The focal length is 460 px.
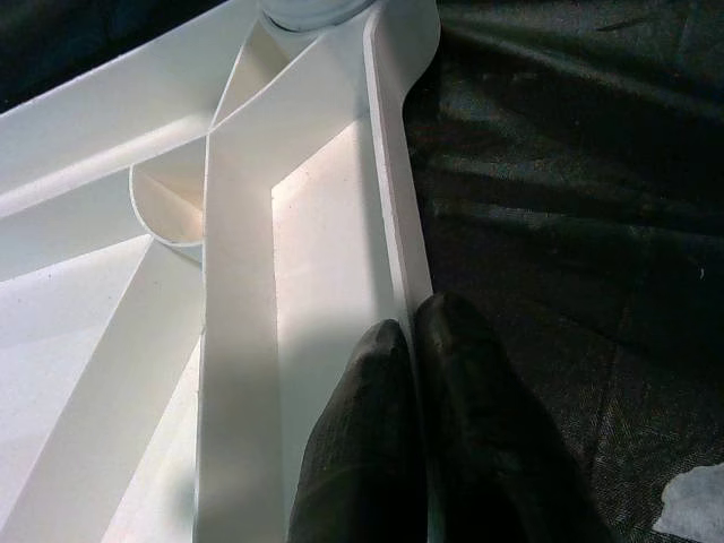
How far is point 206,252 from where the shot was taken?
13.9cm

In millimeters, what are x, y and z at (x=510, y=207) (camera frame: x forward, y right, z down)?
(134, 42, -20)

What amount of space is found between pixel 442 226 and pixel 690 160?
6.8cm

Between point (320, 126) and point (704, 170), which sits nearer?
point (704, 170)

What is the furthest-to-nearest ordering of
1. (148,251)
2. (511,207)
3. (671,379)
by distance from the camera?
(148,251) > (511,207) > (671,379)

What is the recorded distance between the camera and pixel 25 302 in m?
0.221

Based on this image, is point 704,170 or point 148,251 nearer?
point 704,170

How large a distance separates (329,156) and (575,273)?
0.090m

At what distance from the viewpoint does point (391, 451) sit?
2.43 inches

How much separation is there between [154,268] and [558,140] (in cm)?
14.3

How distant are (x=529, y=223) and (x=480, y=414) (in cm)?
8.2

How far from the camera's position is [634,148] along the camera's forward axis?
126 millimetres

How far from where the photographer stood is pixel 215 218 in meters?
0.147

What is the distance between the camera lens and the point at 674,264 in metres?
0.113

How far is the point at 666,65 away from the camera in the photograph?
0.131 metres

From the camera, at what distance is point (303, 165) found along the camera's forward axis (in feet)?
0.546

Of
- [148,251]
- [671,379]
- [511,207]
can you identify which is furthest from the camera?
[148,251]

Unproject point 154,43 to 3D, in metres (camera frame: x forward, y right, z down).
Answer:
(0.186, -0.087, -0.095)

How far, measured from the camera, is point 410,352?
87 millimetres

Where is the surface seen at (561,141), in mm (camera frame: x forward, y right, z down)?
(136, 58, -40)

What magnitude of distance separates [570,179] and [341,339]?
80 millimetres

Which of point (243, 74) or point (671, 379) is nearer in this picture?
point (671, 379)

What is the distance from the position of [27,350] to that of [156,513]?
117 millimetres
